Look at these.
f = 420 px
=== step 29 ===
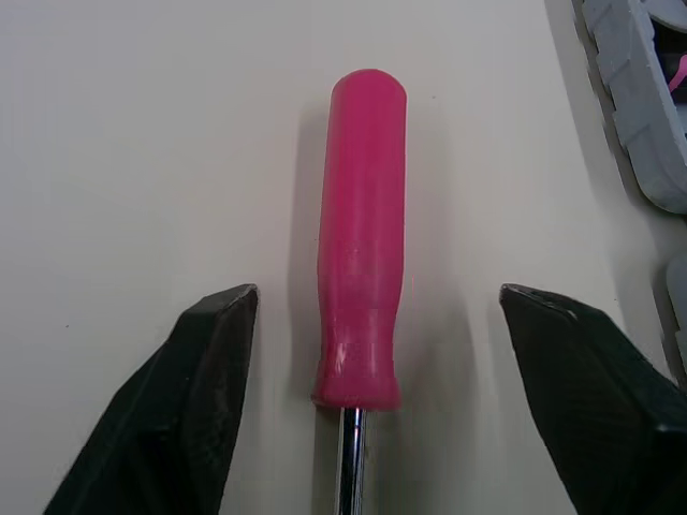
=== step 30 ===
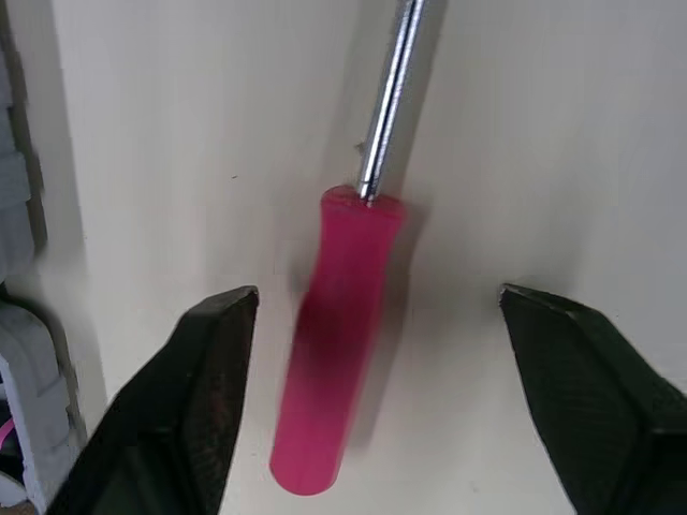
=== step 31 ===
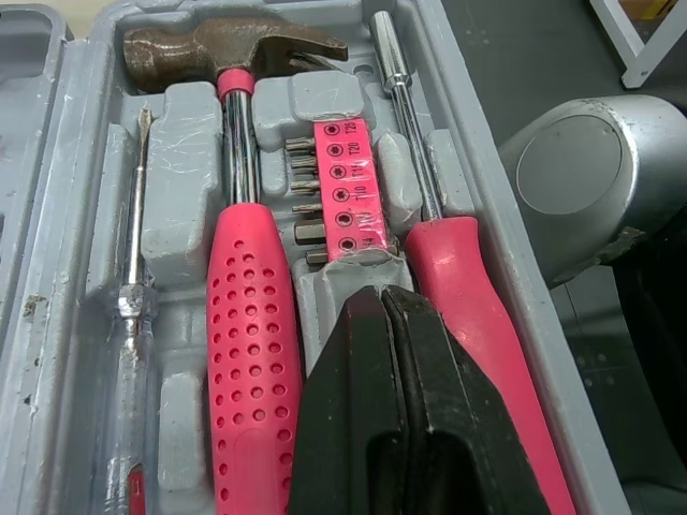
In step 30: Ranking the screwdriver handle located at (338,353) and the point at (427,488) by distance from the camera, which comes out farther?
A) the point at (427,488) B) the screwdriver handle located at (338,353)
A
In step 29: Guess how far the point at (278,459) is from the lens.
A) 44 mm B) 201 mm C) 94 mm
C
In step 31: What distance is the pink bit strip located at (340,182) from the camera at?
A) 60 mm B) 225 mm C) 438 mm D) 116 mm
D
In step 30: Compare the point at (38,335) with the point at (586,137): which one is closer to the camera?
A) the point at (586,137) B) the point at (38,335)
A
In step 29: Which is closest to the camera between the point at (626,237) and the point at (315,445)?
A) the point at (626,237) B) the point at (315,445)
B
